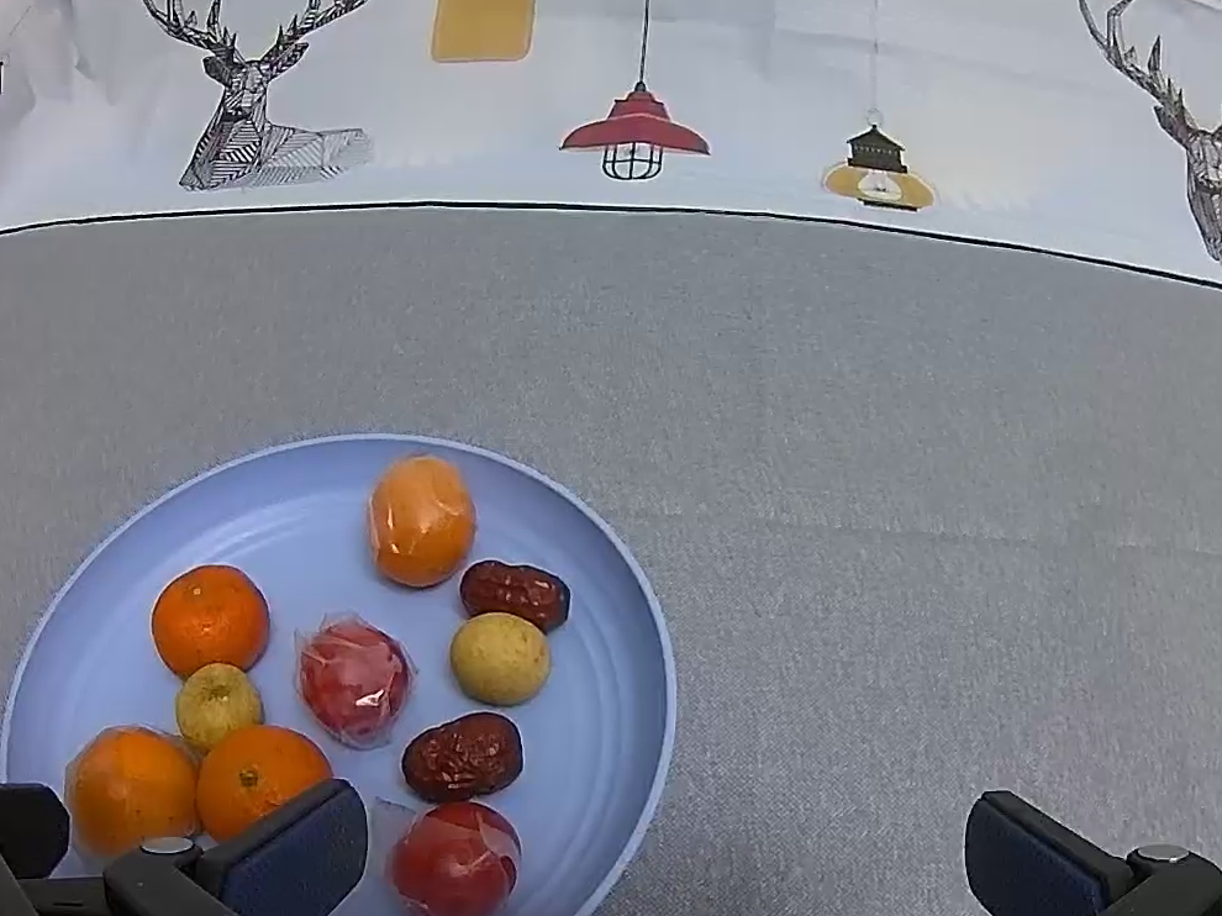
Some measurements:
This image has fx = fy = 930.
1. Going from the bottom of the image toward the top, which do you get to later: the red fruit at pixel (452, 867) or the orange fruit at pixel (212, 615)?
The orange fruit.
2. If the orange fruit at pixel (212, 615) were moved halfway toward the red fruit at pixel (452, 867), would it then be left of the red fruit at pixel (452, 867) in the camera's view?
Yes.
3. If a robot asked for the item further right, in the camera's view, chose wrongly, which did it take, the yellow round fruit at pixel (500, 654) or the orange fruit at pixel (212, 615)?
The orange fruit.
